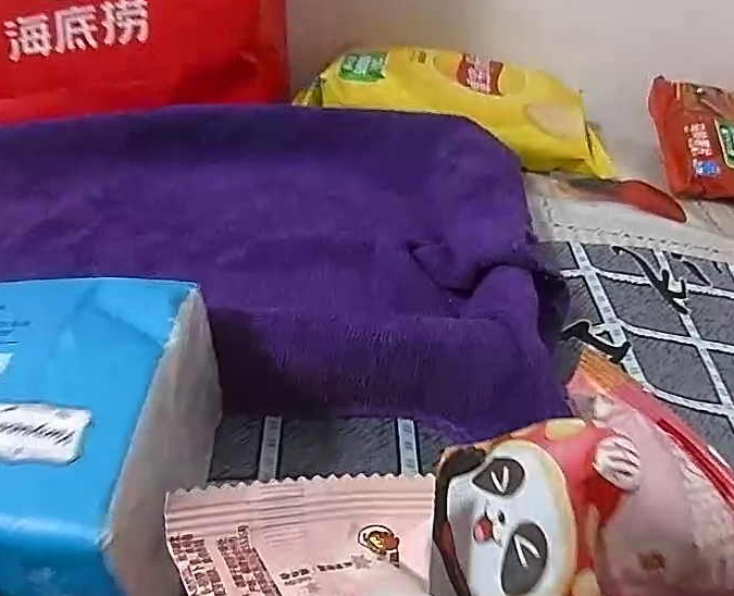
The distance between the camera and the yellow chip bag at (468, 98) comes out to 39.2cm.
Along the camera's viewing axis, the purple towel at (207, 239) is 29.6cm out.
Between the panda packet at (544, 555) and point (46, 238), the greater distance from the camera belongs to point (46, 238).
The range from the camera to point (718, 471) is 13.5cm.
